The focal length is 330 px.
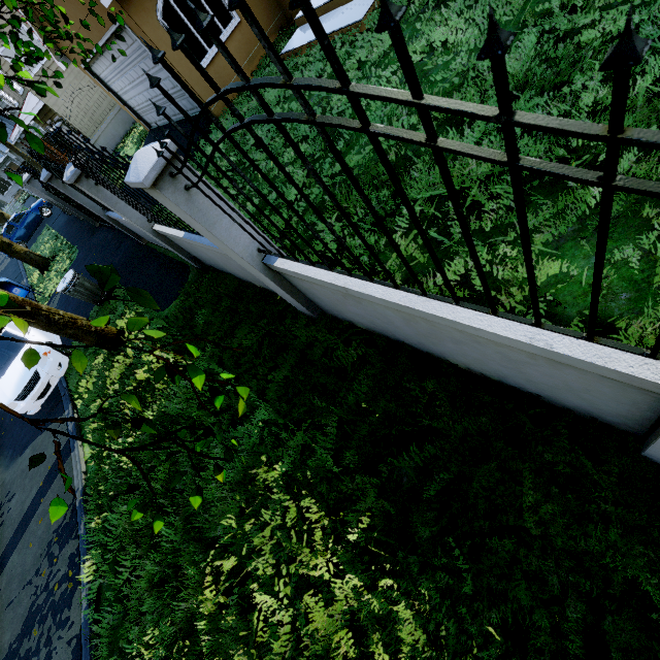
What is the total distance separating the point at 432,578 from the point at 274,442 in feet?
7.01

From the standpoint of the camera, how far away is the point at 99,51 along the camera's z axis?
202 inches

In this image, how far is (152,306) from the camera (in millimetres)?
1232

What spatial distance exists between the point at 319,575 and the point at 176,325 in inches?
195

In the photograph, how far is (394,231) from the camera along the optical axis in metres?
4.50

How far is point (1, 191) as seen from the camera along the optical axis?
41.6 metres

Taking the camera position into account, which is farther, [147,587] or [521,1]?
[521,1]

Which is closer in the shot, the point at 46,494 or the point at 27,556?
the point at 27,556

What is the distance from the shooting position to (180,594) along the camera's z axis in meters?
3.55

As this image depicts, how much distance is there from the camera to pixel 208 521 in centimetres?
411

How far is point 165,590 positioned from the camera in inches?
158

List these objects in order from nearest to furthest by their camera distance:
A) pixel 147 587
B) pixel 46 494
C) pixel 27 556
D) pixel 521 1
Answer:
pixel 147 587, pixel 521 1, pixel 27 556, pixel 46 494

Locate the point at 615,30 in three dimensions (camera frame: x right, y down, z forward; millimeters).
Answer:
(3109, -3266, 3598)

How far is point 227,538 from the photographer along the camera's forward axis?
375cm

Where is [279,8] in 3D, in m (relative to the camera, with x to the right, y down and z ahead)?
(-1.52, -9.76, 10.02)

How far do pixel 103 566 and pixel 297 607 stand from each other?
3681mm

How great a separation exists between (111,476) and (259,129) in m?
7.69

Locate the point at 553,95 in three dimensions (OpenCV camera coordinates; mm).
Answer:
(2427, -2551, 3588)

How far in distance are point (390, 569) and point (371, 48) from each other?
27.1ft

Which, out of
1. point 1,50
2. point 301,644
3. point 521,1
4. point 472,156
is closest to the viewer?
point 472,156

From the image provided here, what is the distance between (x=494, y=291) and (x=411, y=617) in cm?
290

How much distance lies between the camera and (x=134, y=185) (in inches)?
109
